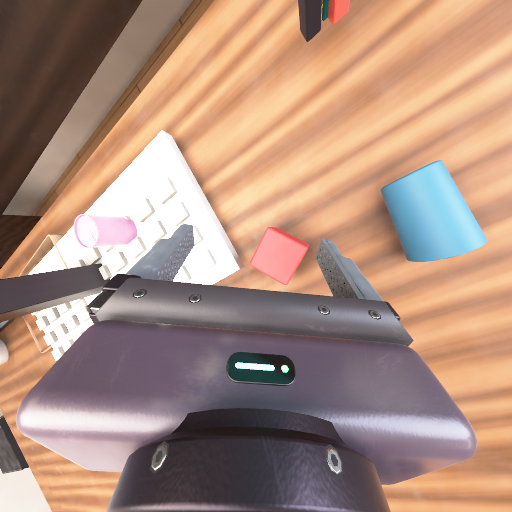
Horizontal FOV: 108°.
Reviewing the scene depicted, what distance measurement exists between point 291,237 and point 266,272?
0.058 metres

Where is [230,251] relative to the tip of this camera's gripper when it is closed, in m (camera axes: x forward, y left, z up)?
(0.130, 0.042, -0.005)

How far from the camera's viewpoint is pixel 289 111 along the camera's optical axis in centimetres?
25.7

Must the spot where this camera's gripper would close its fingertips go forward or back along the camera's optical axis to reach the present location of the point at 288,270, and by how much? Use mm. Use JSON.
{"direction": "forward", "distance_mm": 75}

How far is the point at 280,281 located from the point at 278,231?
0.217 feet

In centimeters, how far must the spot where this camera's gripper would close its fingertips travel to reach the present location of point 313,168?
16.6

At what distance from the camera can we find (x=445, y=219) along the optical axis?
0.570 feet

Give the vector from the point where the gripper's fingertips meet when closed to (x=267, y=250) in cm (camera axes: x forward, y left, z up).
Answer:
(8.0, -1.4, -0.5)

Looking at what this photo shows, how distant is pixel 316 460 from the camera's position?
0.032 meters

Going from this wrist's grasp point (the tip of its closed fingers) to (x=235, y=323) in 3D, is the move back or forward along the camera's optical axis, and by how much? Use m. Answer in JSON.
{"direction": "back", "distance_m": 0.101}

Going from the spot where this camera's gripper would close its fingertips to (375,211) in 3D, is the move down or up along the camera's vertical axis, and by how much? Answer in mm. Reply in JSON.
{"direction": "up", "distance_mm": 46}

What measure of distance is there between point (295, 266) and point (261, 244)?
0.053 meters

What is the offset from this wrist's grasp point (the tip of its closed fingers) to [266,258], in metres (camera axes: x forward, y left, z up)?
(0.082, -0.013, -0.016)

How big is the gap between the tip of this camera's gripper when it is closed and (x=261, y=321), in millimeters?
105

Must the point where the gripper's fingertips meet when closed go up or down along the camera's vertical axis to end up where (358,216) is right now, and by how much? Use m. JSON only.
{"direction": "up", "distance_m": 0.041}

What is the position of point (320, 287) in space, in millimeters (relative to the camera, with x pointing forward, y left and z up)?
(278, -98, -48)

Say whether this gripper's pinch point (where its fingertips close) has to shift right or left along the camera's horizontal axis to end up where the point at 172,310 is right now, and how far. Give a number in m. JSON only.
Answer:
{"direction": "left", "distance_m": 0.030}

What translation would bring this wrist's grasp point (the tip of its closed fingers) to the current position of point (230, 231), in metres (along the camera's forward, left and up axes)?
(0.147, 0.044, 0.029)

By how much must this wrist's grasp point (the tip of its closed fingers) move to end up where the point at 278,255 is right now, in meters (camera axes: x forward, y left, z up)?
(0.076, -0.029, -0.012)

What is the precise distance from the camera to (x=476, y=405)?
239 millimetres
